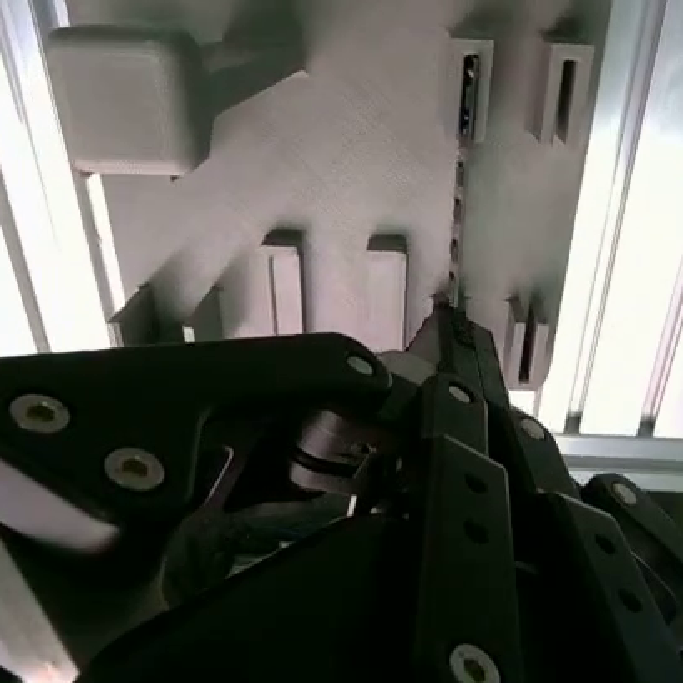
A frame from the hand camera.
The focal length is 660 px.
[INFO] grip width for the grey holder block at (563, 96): 1.8 cm.
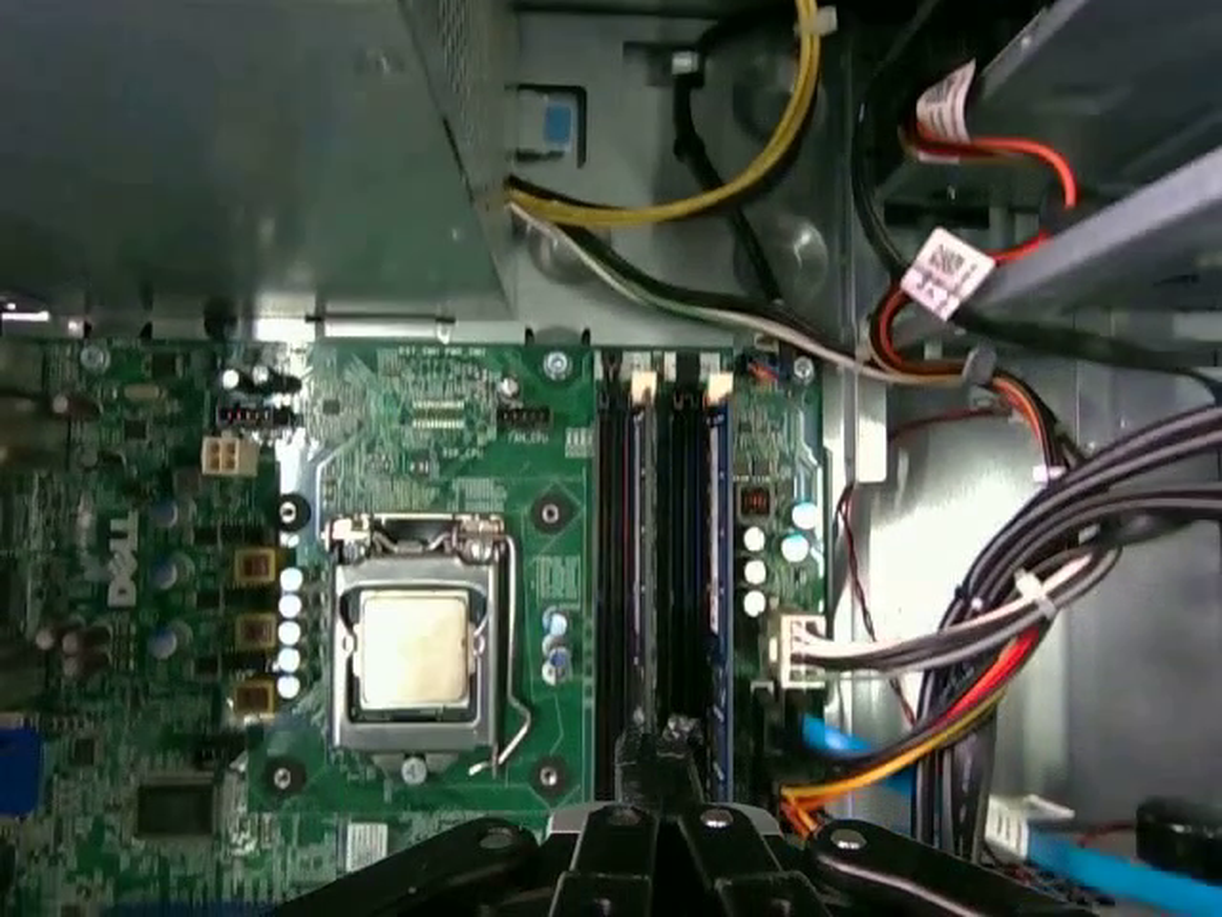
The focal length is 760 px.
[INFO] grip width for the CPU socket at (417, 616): 4.6 cm.
